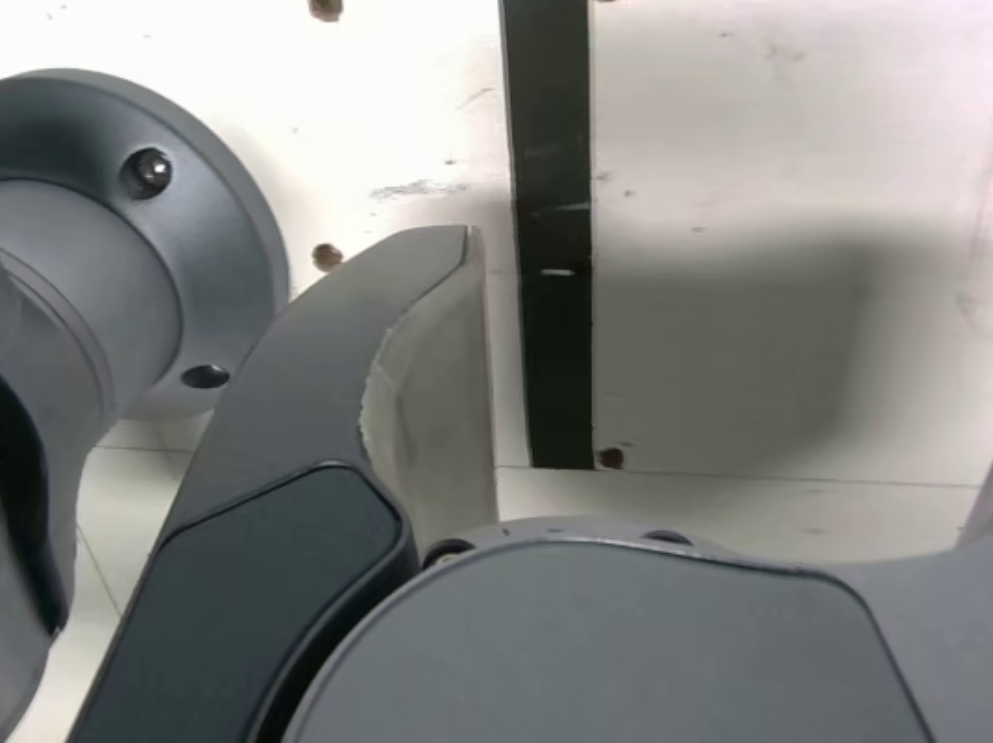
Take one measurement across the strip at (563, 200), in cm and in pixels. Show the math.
Physical size ≈ 1.9 cm
Edges: (514, 201), (591, 200)
Apparent size = √((591 − 514)² + (201 − 200)²) = 77 px
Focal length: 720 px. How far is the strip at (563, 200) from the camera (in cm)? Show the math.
Depth = focal length × physical size / apparent size = 720 × 1.9 / 77 = 17.8 cm
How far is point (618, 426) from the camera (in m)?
0.21
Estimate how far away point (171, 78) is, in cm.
18.1
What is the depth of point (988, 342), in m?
0.18
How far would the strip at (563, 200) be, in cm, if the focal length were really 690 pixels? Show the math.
Depth = focal length × physical size / apparent size = 690 × 1.9 / 77 = 17.0 cm
